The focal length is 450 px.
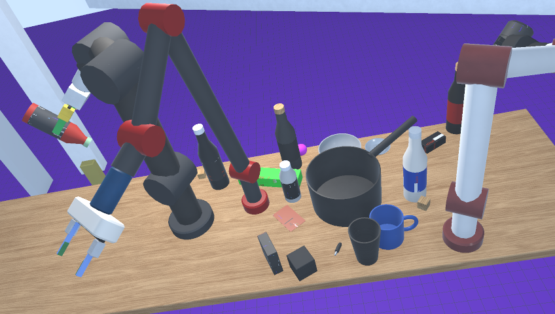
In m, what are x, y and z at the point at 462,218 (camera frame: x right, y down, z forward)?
(0.421, 0.139, 1.016)

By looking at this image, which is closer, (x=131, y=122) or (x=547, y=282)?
(x=131, y=122)

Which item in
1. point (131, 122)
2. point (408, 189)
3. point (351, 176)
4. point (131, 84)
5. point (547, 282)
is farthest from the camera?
point (547, 282)

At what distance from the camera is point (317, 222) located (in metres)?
1.229

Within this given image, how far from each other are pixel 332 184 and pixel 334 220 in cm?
15.2

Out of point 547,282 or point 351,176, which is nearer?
point 351,176

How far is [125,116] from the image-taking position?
1016 mm

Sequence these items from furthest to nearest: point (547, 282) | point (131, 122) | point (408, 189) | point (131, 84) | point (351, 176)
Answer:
point (547, 282) > point (351, 176) > point (408, 189) > point (131, 84) > point (131, 122)

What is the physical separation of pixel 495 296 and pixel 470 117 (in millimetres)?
1385

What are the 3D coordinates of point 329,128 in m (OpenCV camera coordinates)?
(0.344, -0.188, 2.951)

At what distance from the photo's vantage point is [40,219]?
1468 mm

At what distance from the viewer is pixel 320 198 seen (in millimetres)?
1156

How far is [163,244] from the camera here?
1280 millimetres

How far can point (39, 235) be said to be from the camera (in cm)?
141.4

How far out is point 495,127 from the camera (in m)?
1.361

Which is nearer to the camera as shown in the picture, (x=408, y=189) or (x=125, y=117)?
(x=125, y=117)

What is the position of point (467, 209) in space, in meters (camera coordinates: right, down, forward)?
(0.417, 0.116, 0.980)

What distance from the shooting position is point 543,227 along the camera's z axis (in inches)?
42.42

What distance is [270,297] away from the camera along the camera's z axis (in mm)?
2116

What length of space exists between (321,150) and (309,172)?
0.574ft

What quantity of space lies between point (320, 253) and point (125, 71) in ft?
2.109

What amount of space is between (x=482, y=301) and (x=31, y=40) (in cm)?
267.5

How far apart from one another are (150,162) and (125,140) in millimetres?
304
